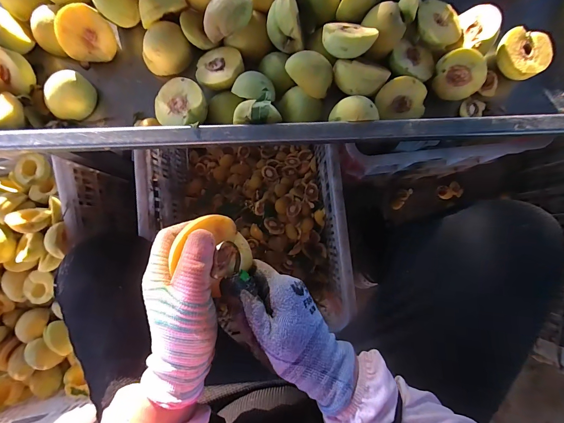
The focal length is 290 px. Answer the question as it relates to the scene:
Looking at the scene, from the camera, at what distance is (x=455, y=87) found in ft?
1.25

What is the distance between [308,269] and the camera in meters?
0.63

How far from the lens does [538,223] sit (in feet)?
0.95

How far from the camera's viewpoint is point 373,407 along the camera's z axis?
24.1 centimetres

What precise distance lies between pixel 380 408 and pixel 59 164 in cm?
61.0

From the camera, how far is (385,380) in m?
0.26

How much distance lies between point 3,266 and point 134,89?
45.2cm

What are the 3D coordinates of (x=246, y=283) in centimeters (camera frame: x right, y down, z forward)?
(-3.1, 6.2, 25.3)

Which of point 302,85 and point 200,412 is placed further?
point 302,85

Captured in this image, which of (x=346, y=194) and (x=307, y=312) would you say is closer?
(x=307, y=312)

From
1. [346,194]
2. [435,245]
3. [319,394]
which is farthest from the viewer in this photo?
[346,194]

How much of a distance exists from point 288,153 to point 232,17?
360mm

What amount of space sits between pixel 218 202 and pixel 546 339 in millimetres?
773

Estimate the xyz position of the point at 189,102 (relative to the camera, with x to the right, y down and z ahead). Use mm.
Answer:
(-113, -134, 361)

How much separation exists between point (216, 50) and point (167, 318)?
13.17 inches

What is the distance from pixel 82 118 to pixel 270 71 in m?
0.26

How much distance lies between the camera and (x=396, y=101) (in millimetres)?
368

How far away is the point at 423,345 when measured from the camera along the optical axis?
357 mm

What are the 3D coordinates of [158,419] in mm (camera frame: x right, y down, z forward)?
(-96, 161, 227)

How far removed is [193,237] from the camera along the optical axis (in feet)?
0.75

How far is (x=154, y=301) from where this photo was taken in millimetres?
237

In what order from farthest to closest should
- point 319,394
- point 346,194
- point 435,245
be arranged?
1. point 346,194
2. point 435,245
3. point 319,394

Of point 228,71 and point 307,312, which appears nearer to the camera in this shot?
point 307,312
